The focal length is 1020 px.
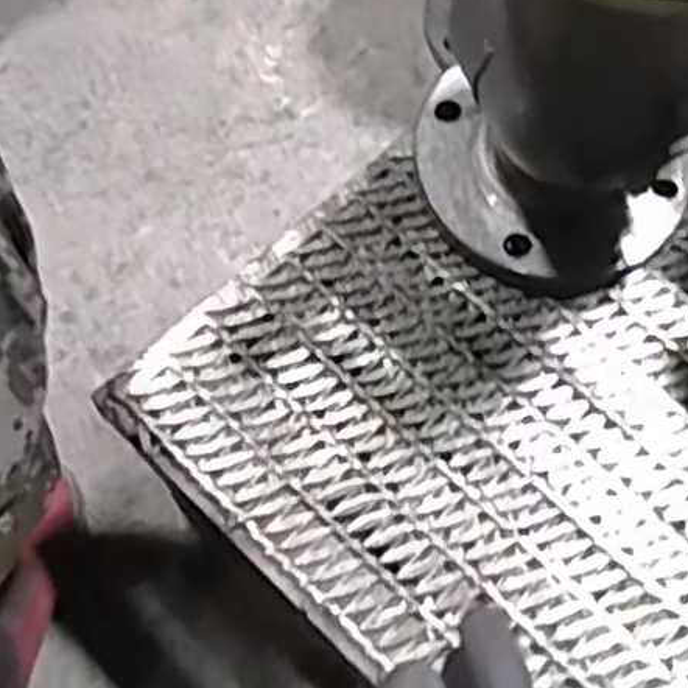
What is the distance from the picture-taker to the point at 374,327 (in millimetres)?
604

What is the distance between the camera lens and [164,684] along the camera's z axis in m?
0.736

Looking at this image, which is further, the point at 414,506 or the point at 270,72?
the point at 270,72

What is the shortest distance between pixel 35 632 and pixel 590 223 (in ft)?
1.436

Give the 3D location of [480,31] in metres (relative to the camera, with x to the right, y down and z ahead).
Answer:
(0.067, -0.154, 0.488)

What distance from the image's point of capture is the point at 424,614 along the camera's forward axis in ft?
1.778

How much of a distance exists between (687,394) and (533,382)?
9.1 cm

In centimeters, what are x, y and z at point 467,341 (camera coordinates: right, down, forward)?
(7.3, -0.2, 59.7)

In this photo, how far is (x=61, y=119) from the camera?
35.33 inches

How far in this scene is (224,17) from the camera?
3.048 feet

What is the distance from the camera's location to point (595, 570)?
1.793 feet

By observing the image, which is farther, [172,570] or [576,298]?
[172,570]

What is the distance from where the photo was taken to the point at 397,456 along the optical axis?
57.2 centimetres

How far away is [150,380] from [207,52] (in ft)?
1.414

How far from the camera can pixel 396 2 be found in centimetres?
91.2

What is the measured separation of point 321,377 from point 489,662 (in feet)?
0.732

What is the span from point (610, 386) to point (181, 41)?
541 millimetres

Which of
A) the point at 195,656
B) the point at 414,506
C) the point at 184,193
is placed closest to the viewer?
the point at 414,506

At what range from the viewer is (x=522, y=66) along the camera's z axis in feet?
1.556

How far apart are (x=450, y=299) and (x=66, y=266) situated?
0.358 metres

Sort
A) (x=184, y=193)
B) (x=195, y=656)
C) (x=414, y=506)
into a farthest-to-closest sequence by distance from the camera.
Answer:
(x=184, y=193)
(x=195, y=656)
(x=414, y=506)

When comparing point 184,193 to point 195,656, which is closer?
point 195,656

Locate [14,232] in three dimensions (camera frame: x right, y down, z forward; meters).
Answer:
(-0.141, -0.049, 0.456)
